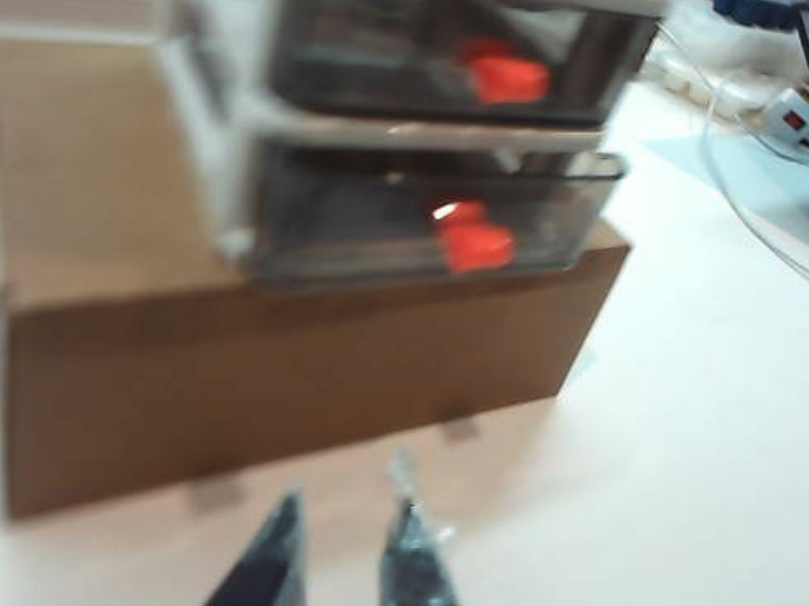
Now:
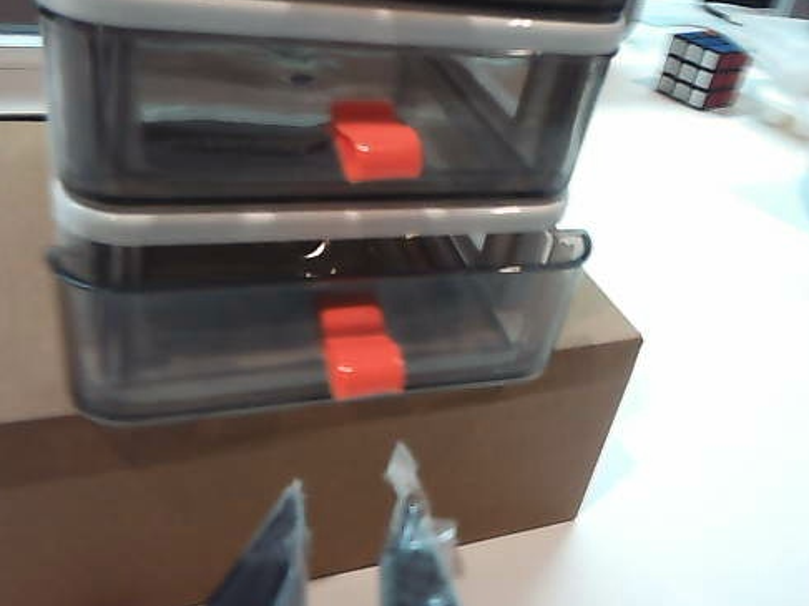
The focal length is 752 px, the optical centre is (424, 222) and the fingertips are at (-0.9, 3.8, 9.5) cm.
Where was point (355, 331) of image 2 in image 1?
[466, 221]
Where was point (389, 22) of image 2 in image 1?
out of view
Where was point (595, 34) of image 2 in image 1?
[651, 0]
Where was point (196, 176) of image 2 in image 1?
[365, 93]
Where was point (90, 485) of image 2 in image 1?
[239, 347]
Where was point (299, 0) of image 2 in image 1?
out of view
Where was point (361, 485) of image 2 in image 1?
[421, 357]
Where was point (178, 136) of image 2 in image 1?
[344, 61]
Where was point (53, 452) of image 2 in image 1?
[216, 318]
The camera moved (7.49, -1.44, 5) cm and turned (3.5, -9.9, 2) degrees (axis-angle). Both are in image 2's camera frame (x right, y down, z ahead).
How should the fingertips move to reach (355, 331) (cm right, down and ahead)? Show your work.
In image 1: (466, 221)
Lens distortion: small
Corrected for the turn = (466, 221) rotated by (-3.5, 9.9, -2) degrees = (600, 264)
Parallax in x = 600 - 355 = 245 px
Pixels from centre = 600 - 424 = 176 px
Depth = (focal length * move right - pixels from centre * move ahead) / parallax = (752 * 7.49 - 176 * 5) / 245 = (5632.48 - 880) / 245 = 4752.48 / 245 = 19.4 cm
Right of the camera = (x - centre x) * depth / focal length = (355 - 424) * 19.4 / 752 = -1.8 cm
Down from the camera = (y - centre y) * depth / focal length = (331 - 222) * 19.4 / 752 = 2.8 cm
From the fingertips = (right, down, depth) - fingertips = (-1.8, 2.8, 19.4) - (-0.9, 3.8, 9.5) = (-0.9, -1.0, 9.9) cm
Is that point where the fingertips would close? no
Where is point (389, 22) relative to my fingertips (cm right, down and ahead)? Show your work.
In image 1: out of view, so can't triangulate
Depth by eye ≈ 17.3 cm
Right of the camera = (x - centre x) * depth / focal length = (389 - 424) * 17.3 / 752 = -0.8 cm
Down from the camera = (y - centre y) * depth / focal length = (22 - 222) * 17.3 / 752 = -4.6 cm
From the fingertips = (right, down, depth) - fingertips = (-0.8, -4.6, 17.3) - (-0.9, 3.8, 9.5) = (0.1, -8.4, 7.8) cm
Is that point where the fingertips would close? no
